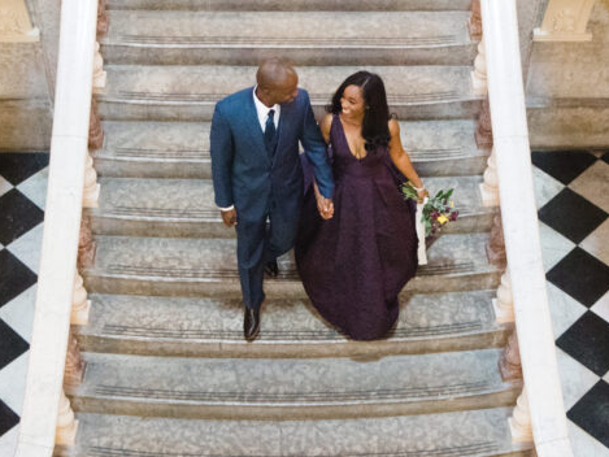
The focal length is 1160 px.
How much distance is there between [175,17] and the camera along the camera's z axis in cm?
617

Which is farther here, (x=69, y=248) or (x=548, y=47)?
(x=548, y=47)

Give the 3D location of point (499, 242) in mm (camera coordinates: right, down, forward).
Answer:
(959, 68, 5691)

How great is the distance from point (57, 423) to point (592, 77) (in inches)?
155

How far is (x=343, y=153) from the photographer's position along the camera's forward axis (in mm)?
4965

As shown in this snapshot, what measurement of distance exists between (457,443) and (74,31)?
2.70 m

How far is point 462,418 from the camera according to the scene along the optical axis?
5.70 metres

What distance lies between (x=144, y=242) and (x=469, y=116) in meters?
1.81

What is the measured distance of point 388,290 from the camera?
5.47 meters

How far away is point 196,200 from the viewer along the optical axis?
587cm

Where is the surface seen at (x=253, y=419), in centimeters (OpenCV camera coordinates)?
(-25, 95, 569)

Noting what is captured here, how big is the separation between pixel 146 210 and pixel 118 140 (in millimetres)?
424

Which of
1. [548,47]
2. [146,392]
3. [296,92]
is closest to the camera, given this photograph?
[296,92]

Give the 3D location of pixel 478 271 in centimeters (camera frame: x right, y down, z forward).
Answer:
(87, 22, 576)

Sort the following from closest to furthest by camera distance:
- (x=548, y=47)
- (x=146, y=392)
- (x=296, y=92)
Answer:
(x=296, y=92)
(x=146, y=392)
(x=548, y=47)

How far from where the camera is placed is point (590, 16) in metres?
6.78

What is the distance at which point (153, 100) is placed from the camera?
599 centimetres

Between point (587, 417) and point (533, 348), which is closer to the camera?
point (533, 348)

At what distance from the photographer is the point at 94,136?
226 inches

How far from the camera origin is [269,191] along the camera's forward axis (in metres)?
5.00

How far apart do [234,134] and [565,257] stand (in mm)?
3006

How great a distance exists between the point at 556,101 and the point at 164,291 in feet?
9.85

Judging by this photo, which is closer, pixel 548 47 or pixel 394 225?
pixel 394 225
